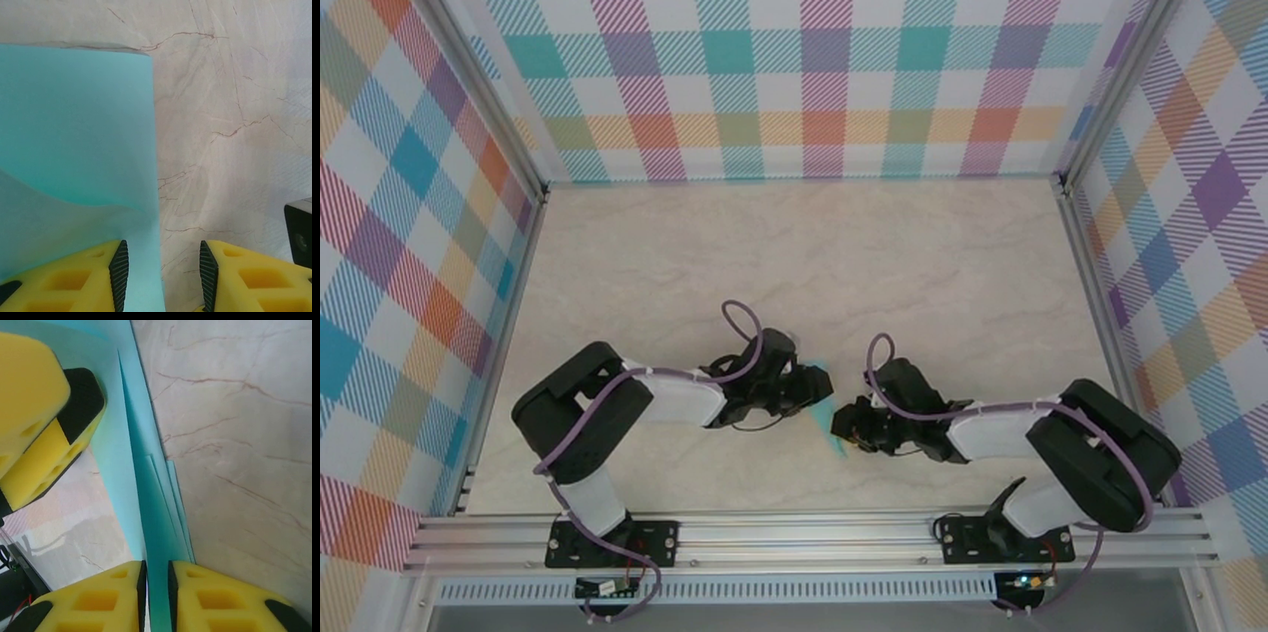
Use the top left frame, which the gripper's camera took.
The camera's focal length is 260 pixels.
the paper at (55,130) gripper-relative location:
left 3.0 cm; up 4.9 cm; back 0.3 cm
